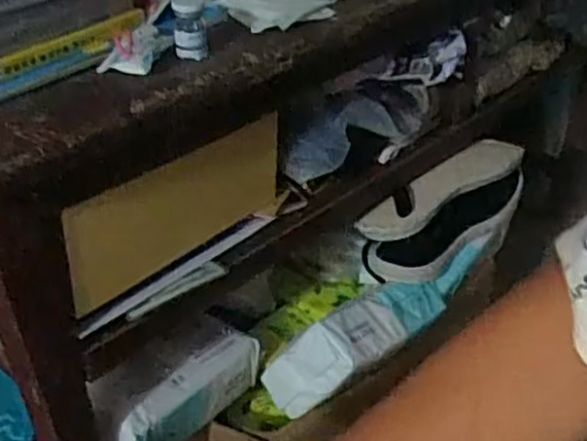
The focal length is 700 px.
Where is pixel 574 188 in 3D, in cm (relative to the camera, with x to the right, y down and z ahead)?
(49.9, -5.7, 124.8)

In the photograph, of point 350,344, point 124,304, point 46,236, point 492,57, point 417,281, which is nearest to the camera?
point 46,236

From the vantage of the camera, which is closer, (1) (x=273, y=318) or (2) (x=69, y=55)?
(2) (x=69, y=55)

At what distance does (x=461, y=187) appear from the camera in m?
0.749

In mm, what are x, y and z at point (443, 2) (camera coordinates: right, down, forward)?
(134, -195, 632)

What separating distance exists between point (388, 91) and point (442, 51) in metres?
0.064

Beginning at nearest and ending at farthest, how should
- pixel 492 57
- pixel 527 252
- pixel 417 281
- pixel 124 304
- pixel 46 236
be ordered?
pixel 46 236 < pixel 124 304 < pixel 417 281 < pixel 492 57 < pixel 527 252

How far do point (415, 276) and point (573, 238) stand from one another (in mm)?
382

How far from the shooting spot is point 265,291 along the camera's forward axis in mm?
761

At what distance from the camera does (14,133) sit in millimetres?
394

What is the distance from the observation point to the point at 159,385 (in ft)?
1.941

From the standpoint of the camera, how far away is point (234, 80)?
1.542ft

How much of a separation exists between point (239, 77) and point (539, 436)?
0.945 feet

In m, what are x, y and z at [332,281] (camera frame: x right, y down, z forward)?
(0.044, 0.069, 0.791)

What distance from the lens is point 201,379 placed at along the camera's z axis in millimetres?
620

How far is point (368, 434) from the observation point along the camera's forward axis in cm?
32.9

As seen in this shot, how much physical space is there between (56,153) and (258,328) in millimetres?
393

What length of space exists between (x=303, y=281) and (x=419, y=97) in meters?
0.235

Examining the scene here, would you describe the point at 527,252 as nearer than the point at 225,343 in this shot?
No

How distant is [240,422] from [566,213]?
0.814m

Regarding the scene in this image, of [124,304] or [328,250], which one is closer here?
[124,304]

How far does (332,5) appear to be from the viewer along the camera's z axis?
57.4cm

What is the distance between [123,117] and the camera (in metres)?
0.415
